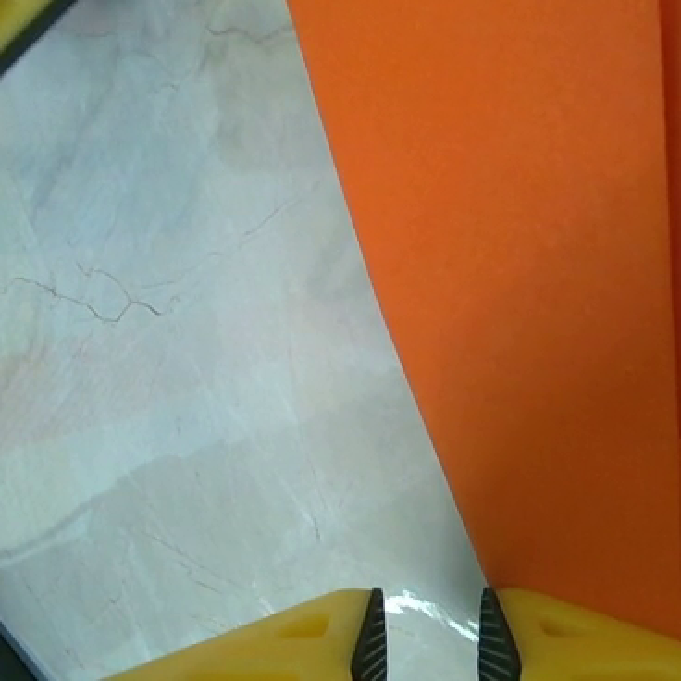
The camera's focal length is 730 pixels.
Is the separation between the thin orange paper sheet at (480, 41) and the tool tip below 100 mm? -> yep
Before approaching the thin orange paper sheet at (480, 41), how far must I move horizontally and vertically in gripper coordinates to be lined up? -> right: 4 mm and up: 68 mm
